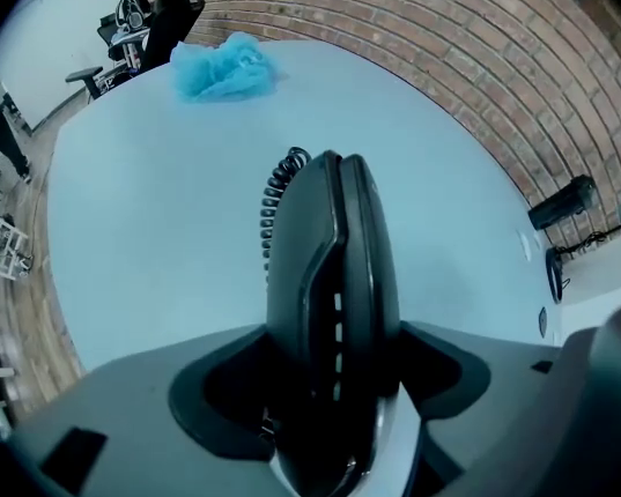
**Question:** The spot at pixel 193,115 vs the spot at pixel 275,303, which is nearer the lens?
**Answer:** Looks like the spot at pixel 275,303.

**Question:** How far is it from the spot at pixel 405,190 over to the black telephone handset at 331,257? In m, please. A rough figure will do.
**Answer:** Roughly 0.15 m.

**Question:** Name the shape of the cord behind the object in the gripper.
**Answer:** Coiled, like a spiral

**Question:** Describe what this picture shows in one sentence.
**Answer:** A gripper holds a black telephone handset with a coiled cord above a pale table, with a crumpled blue item at the far end and a brick wall behind.

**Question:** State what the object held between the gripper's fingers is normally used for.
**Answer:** Talking and listening on calls

**Question:** Which of the spot at pixel 481,139 or the spot at pixel 455,170 is the shorter distance from the camera?
**Answer:** Looks like the spot at pixel 455,170.

**Question:** Which of the spot at pixel 445,314 and the black telephone handset at 331,257 is at the front, depth-wise?
**Answer:** The black telephone handset at 331,257.

